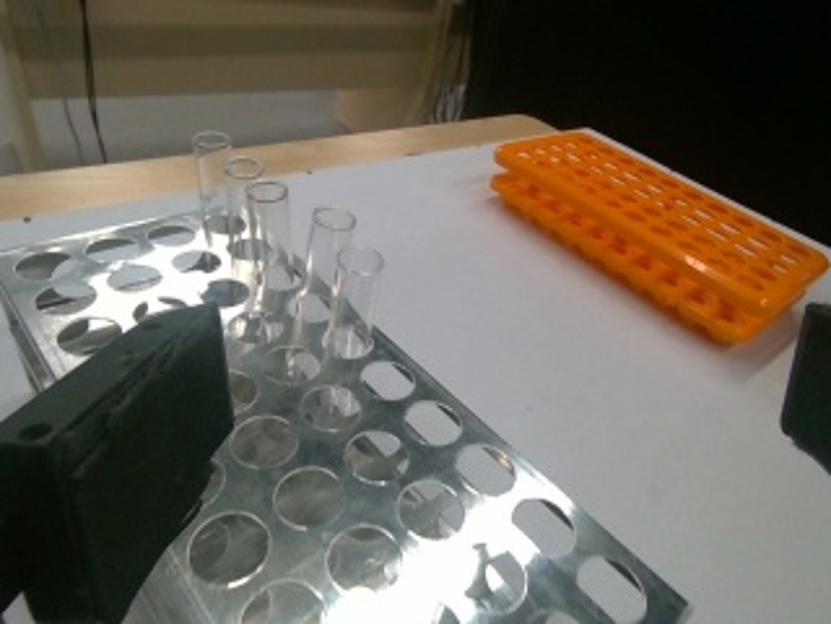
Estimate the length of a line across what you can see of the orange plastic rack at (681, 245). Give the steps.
Real size ≈ 24.4 cm
Edge pixels: (504, 145), (788, 308)
Apparent size = sqrt((788 - 504)^2 + (308 - 145)^2) = 327 px
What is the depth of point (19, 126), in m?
1.337
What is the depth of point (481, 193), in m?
0.499
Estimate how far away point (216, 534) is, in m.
0.139
